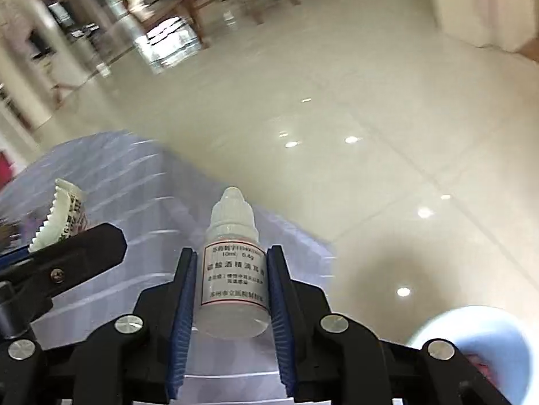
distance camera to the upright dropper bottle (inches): 5
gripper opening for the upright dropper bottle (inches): 1
